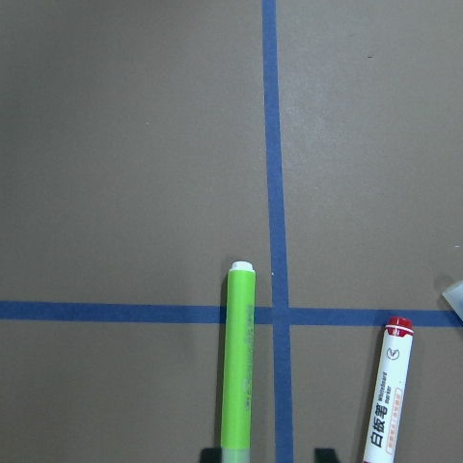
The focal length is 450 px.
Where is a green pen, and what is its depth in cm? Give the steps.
Position in the image: (241, 277)
Opposite edges: (224, 361), (252, 362)
Span in the image = √((252 - 224)² + (362 - 361)²) = 28 px
True span ≈ 1.5 cm
Depth = focal length · true span / span in the image = 450 · 1.5 / 28 = 24.1 cm
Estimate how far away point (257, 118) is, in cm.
29.7
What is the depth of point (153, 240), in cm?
26.5
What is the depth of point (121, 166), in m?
0.275
